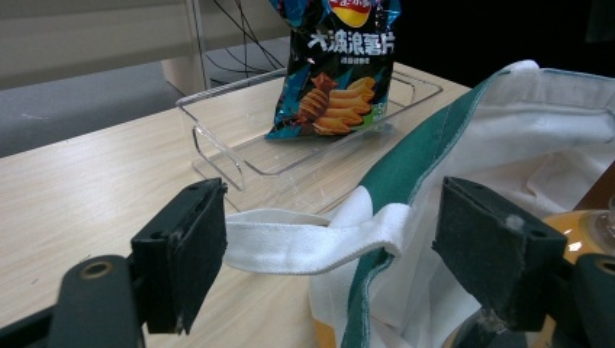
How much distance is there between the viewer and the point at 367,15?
32.0 cm

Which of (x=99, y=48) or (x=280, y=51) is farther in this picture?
(x=280, y=51)

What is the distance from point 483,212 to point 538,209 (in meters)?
0.25

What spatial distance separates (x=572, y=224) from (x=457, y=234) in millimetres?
66

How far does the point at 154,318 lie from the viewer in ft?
0.22

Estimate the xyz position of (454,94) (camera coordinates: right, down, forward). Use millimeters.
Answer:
(252, -136, 536)

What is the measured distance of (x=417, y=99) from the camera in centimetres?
39.1

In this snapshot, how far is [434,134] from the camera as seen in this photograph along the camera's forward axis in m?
0.18

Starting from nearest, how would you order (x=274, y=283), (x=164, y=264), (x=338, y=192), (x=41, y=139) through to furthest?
(x=164, y=264) → (x=274, y=283) → (x=338, y=192) → (x=41, y=139)

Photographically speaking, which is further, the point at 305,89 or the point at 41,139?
the point at 41,139

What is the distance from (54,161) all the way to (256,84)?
0.790 ft

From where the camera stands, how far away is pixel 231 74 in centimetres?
209.1

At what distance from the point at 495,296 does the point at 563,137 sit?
0.810ft

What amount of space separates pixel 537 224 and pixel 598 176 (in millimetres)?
272

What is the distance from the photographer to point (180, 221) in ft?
0.23

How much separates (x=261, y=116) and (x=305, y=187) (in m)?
0.15

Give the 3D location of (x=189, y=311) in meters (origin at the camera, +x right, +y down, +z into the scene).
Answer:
(-0.027, 0.031, 0.071)

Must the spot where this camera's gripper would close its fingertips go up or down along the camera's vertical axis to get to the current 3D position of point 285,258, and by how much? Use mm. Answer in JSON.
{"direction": "down", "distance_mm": 31}

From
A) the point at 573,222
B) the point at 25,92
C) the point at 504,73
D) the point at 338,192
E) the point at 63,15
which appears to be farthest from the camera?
the point at 25,92

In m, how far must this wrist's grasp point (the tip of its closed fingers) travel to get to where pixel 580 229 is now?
0.09

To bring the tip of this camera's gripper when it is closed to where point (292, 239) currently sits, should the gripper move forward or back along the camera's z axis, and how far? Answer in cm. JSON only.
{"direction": "forward", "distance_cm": 3.3}

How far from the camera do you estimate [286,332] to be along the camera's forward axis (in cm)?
21.5

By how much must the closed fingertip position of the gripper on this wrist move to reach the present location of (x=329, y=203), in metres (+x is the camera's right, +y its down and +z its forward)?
(0.013, 0.022, 0.203)

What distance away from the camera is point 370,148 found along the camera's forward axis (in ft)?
1.30

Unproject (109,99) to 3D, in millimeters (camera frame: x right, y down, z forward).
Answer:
(-1143, -435, 1805)

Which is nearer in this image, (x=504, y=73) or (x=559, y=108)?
(x=504, y=73)

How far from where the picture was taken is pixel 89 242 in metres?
0.27
